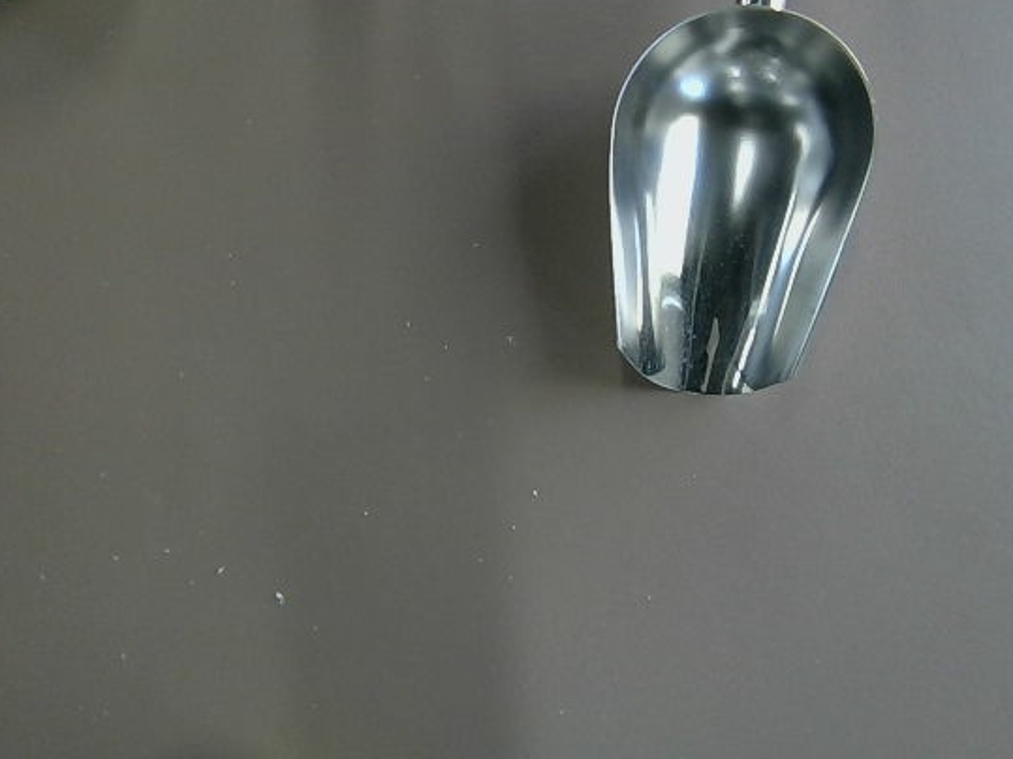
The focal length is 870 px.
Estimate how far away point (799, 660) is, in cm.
33.9
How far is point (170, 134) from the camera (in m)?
0.375
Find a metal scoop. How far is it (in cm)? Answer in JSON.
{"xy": [743, 128], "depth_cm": 33.6}
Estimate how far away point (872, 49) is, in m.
0.358
